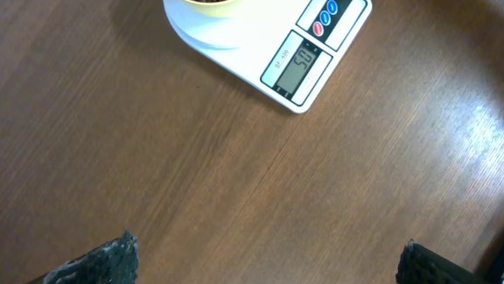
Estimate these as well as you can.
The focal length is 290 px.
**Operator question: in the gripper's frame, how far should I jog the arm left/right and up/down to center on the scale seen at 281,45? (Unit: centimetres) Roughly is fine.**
1 cm to the right, then 4 cm up

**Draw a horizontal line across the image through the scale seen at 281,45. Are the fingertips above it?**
no

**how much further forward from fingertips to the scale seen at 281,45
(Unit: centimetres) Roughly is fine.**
26 cm

